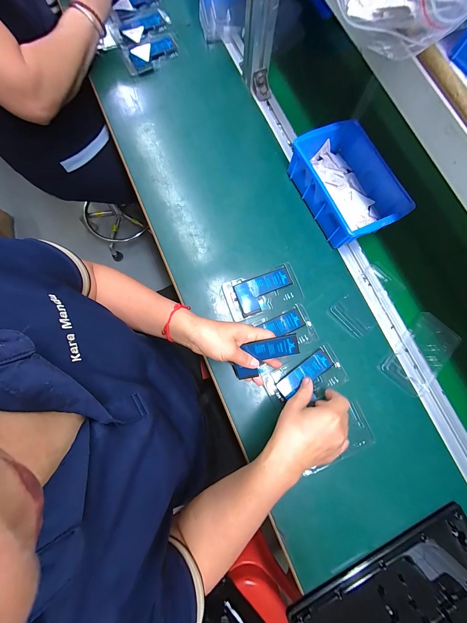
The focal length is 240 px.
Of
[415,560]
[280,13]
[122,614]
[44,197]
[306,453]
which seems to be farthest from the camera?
[44,197]

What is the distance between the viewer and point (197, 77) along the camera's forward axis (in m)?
0.504

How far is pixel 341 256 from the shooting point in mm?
435

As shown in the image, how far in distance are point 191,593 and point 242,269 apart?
41.5cm

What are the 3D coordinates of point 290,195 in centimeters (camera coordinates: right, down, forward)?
(10.8, -22.0, 45.2)

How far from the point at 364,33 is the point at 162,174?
1.143 feet

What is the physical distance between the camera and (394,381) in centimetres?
39.0

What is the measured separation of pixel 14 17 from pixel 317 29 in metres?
0.575

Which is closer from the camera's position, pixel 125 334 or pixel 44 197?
pixel 125 334

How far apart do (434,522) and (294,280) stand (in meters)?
0.416

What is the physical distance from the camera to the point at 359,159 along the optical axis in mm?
447

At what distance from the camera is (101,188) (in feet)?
2.209

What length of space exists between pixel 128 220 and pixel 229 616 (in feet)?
4.312

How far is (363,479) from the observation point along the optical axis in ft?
1.237

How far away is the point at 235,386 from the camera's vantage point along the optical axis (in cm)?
39.0

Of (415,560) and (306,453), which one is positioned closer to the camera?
(306,453)

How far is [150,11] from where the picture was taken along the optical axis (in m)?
0.517

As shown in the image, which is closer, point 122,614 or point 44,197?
point 122,614

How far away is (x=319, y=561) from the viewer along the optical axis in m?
0.351

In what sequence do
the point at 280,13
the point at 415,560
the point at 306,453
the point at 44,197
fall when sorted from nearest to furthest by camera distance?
1. the point at 306,453
2. the point at 415,560
3. the point at 280,13
4. the point at 44,197

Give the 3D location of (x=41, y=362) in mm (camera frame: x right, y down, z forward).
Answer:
(-140, 37, 175)

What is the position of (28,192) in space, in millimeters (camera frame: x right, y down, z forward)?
(-1470, -851, 1717)

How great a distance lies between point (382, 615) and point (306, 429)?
1.019ft
